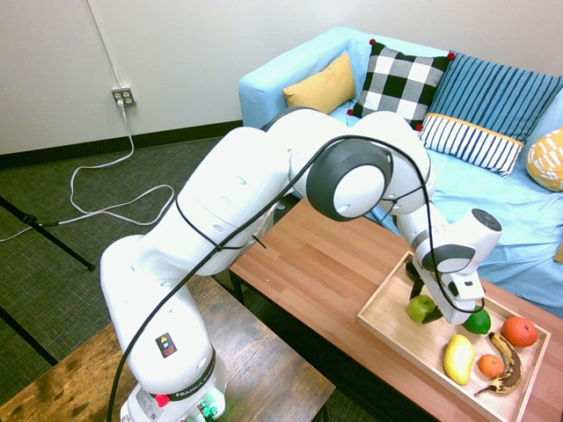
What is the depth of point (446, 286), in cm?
78.1
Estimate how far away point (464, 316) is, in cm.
77.2
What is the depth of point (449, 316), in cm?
79.1
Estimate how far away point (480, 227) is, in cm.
68.5
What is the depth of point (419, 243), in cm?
71.4
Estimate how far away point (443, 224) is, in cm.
71.7
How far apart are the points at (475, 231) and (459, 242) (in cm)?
3.9
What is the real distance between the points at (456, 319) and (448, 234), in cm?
22.0
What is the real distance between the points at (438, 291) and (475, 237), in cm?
20.0
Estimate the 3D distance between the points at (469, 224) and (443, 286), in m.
0.20
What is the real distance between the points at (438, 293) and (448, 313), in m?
0.05
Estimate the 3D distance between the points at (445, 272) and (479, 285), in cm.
12.0
